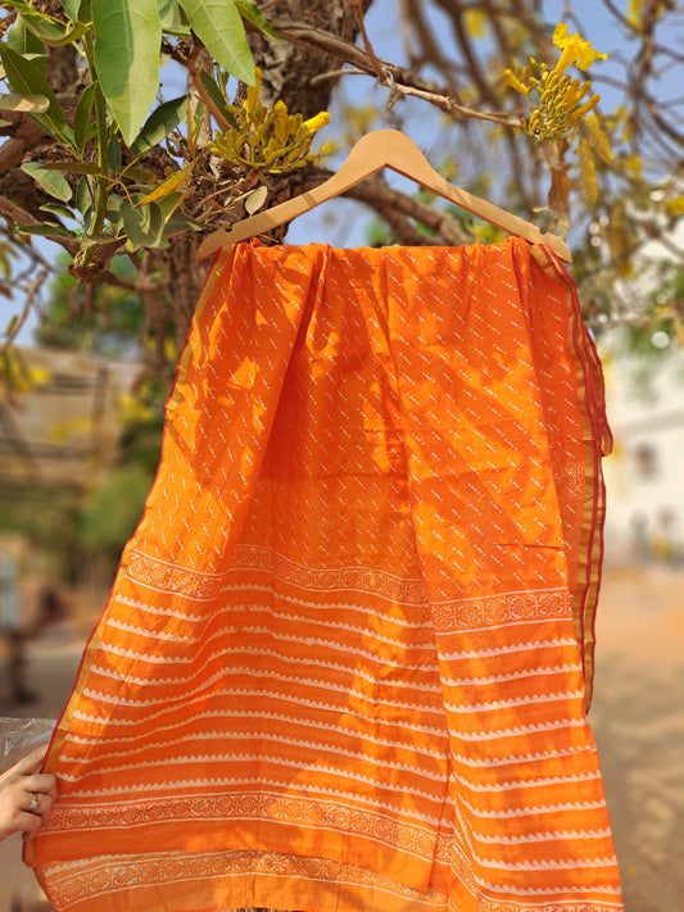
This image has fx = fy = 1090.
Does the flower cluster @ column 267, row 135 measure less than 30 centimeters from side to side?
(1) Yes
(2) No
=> 1
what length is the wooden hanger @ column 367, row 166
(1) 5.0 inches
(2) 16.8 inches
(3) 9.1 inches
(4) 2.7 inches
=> 2
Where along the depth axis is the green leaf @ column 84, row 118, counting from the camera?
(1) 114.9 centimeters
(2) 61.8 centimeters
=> 1
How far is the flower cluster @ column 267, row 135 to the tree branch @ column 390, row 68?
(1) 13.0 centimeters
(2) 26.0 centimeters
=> 2
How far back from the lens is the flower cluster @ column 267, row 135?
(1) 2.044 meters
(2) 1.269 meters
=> 2
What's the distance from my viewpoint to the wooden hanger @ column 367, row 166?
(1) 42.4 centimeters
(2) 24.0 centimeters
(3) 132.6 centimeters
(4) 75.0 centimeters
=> 3
